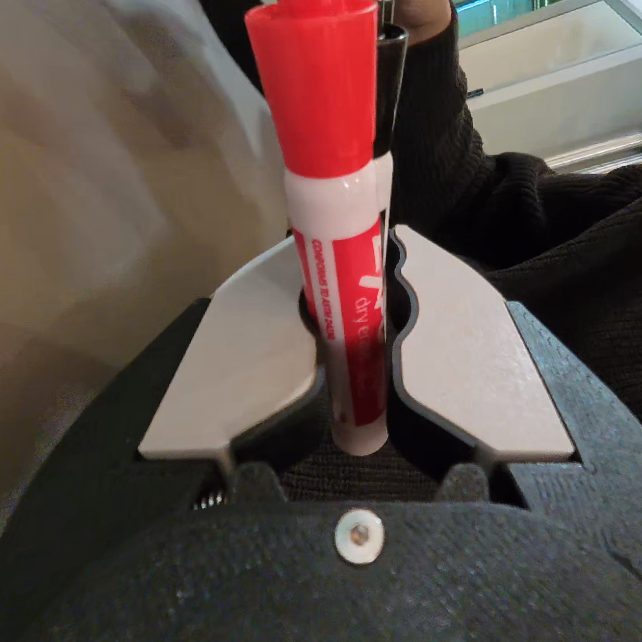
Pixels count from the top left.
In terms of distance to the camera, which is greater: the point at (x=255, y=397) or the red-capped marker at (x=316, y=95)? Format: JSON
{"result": "point at (x=255, y=397)"}
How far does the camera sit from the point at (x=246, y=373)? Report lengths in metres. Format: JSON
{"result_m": 0.081}
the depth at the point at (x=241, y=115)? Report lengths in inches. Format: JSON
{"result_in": 8.9}
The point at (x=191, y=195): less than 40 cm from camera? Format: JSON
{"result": true}
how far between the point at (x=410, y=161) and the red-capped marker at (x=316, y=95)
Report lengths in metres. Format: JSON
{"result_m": 0.283}
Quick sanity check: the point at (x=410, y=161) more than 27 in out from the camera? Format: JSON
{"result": false}
